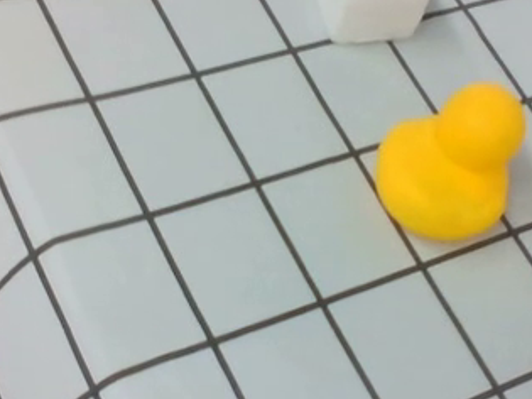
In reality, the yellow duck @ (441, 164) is 4.5 centimetres wide.
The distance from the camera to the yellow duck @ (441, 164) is 35.2 centimetres.
